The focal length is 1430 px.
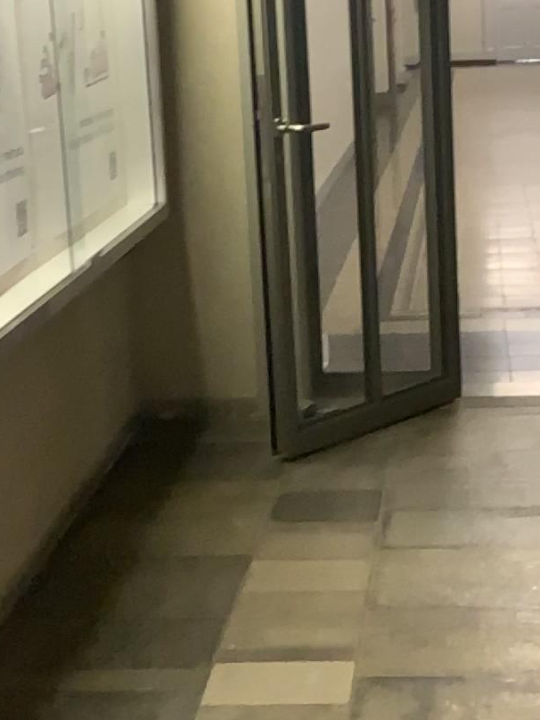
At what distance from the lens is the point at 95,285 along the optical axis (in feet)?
13.8

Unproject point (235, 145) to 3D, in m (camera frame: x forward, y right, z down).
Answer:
(4.47, -0.11, -0.67)

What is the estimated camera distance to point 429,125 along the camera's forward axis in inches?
190

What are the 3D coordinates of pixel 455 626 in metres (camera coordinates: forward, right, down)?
(3.38, 0.43, 0.62)

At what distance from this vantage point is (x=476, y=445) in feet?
14.8

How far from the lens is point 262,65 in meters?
4.27

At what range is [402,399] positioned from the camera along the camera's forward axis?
16.2 feet

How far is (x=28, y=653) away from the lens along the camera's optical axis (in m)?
3.45

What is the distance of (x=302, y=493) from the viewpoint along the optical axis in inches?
168

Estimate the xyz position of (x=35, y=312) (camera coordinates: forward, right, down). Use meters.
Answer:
(3.55, -0.57, -0.12)

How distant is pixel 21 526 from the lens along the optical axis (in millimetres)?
3775

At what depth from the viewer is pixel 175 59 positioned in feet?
15.5
